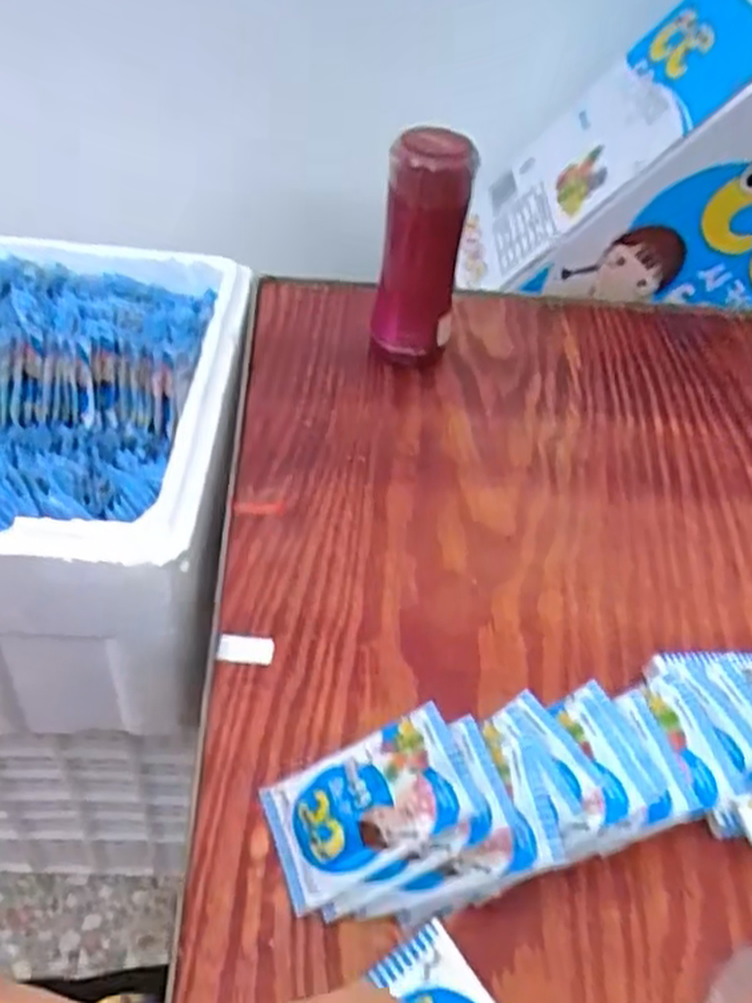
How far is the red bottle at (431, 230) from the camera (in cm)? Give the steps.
Edges: (439, 126), (400, 362)
Real span ~ 19.9 cm
Span in pixels = sqrt((439 - 400)**2 + (362 - 126)**2) = 239 px
Focal length ~ 780 px
Distance = focal length * real span / span in pixels = 780 * 19.9 / 239 = 64.9 cm
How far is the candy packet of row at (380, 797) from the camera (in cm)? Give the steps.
Edges: (280, 866), (467, 769)
Real span ~ 10.5 cm
Span in pixels = sqrt((467 - 280)**2 + (866 - 769)**2) = 211 px
Distance = focal length * real span / span in pixels = 780 * 10.5 / 211 = 38.8 cm
